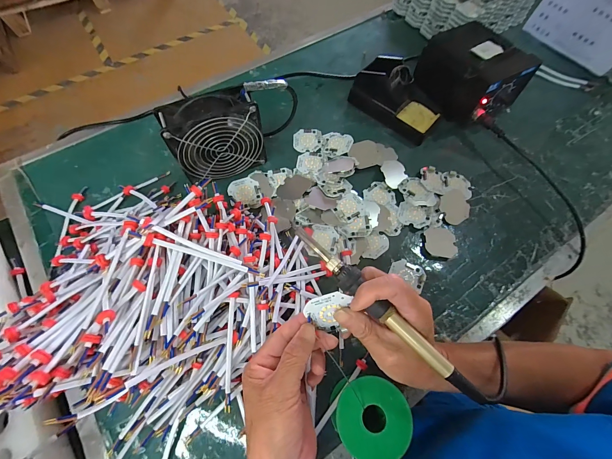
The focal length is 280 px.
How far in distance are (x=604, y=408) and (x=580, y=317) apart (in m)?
1.230

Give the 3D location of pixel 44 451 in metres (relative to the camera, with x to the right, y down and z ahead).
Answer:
(-0.254, 0.215, 0.269)

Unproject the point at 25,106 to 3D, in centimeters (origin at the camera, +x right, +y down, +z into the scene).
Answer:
(-144.8, -63.4, 143.5)

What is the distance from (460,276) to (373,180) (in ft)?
0.602

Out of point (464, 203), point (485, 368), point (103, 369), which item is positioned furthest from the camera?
point (464, 203)

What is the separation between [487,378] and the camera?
26.1cm

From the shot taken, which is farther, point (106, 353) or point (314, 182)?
point (314, 182)

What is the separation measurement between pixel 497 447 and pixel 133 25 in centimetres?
236.8

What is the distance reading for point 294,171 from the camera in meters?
0.438

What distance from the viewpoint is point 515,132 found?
478mm

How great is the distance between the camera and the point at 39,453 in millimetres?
266

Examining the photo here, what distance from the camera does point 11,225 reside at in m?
0.390

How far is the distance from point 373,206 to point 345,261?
0.091m

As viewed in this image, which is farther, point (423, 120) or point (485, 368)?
point (423, 120)

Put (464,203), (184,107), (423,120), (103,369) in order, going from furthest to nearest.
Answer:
(423,120), (464,203), (184,107), (103,369)

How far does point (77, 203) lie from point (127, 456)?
329mm

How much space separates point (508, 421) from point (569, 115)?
545 mm

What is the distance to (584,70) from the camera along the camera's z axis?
1.738 feet

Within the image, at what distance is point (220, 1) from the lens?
70.54 inches

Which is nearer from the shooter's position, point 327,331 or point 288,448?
point 288,448

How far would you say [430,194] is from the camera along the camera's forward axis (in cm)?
41.6

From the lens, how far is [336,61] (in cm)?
54.8

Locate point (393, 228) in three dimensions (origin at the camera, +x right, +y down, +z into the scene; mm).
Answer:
(126, -1, 403)
